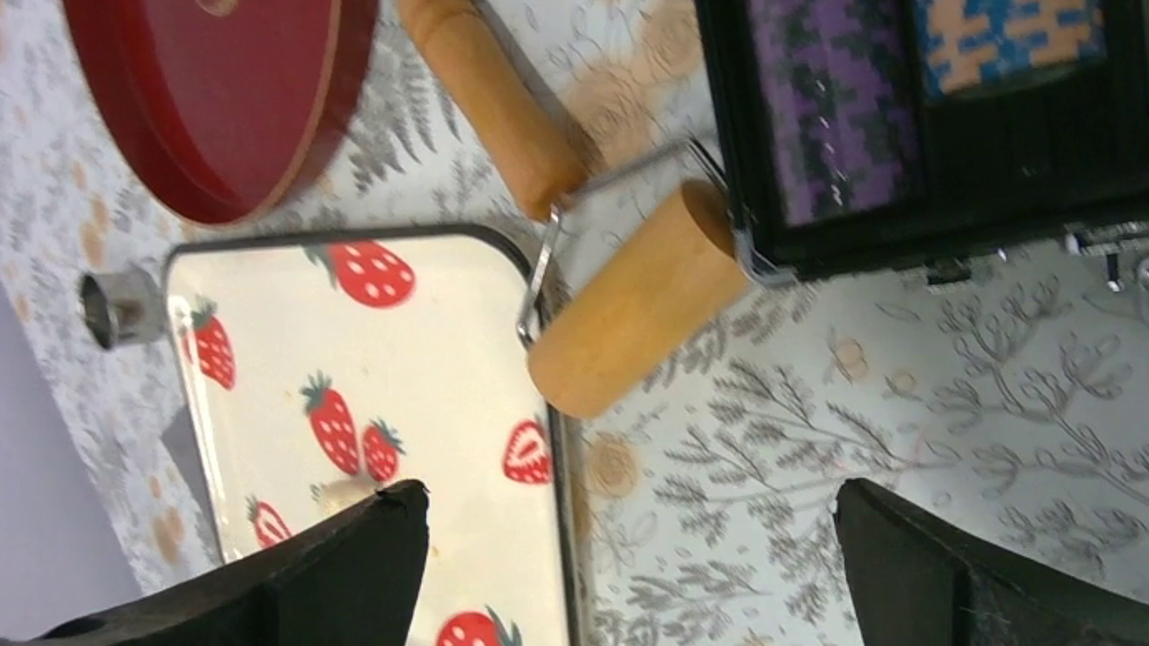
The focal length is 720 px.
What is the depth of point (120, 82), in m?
0.47
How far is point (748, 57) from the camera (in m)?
0.20
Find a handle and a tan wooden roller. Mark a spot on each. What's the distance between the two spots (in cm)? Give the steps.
Handle: at (538, 162), depth: about 26.5 cm
Tan wooden roller: at (671, 278), depth: about 23.2 cm
Offset across the image: about 6.8 cm
Depth offset = 26.5 - 23.2 = 3.3 cm
Total distance = sqrt(offset across the image^2 + depth offset^2) = sqrt(6.8^2 + 3.3^2) = 7.6 cm
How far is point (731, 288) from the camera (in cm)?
23.3
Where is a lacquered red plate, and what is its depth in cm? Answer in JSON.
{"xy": [225, 74], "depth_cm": 41.0}
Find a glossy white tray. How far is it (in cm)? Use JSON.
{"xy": [352, 360], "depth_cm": 40.6}
